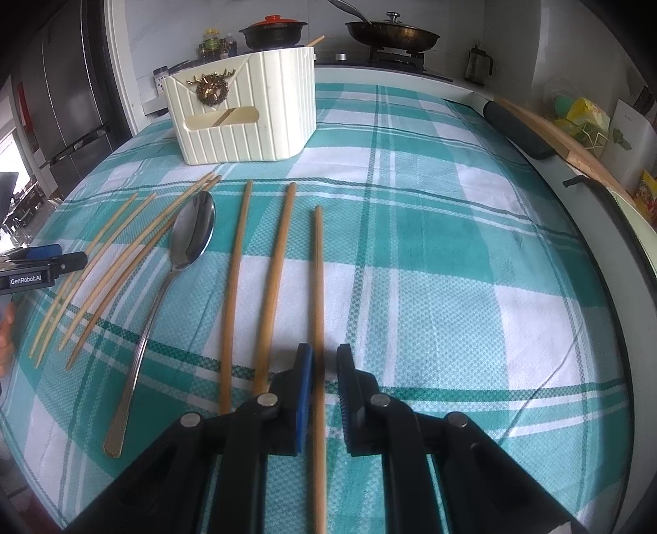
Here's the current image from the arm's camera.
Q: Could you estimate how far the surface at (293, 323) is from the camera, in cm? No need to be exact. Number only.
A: 14
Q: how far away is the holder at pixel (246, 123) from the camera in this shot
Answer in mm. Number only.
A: 213
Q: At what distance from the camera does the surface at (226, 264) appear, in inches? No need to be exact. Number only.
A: 7
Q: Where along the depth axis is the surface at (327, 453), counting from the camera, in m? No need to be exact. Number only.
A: 0.10
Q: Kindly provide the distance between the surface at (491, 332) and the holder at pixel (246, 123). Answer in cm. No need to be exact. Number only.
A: 28
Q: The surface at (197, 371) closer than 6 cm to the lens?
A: nope
